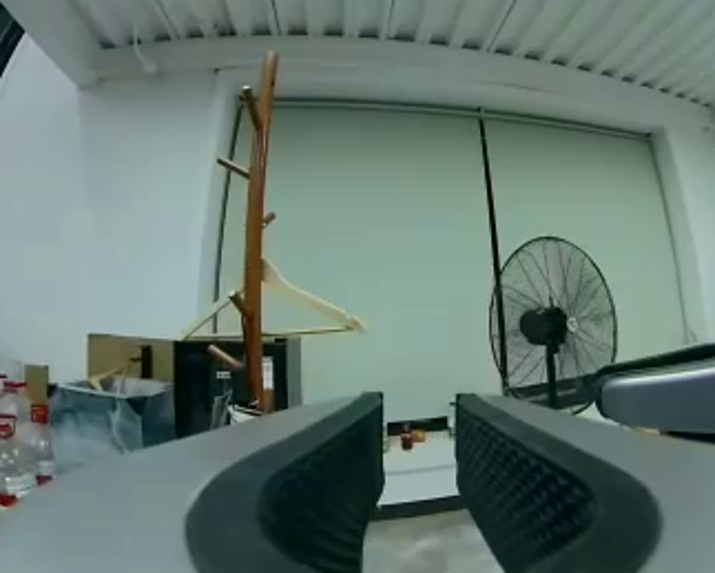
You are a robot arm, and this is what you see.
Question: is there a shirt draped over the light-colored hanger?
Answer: no, the hanger is empty.

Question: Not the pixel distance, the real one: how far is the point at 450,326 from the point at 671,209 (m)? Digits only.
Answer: 2.17

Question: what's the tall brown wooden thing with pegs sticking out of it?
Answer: it's a coat rack.

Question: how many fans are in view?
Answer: just one

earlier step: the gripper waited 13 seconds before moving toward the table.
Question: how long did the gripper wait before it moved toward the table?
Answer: 13 seconds

